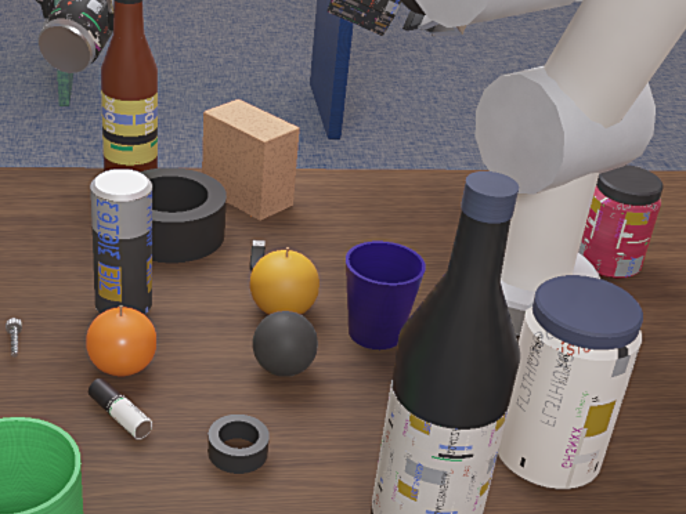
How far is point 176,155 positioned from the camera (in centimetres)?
284.7

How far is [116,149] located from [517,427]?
542mm

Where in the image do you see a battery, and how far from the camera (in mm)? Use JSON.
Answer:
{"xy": [119, 408], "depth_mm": 823}

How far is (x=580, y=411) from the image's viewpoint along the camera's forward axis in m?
0.774

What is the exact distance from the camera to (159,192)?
1.096 metres

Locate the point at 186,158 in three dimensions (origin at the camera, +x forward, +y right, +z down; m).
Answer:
(2.839, -0.430, -0.271)

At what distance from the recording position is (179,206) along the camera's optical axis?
1110 mm

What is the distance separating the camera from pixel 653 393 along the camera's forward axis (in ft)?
3.084

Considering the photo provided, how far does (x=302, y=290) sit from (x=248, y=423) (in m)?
0.164

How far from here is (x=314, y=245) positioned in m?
1.093

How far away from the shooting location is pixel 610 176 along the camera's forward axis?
1064 mm

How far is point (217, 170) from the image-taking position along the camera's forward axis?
1.140 meters

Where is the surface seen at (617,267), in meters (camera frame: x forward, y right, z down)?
(1.080, 0.278, 0.011)
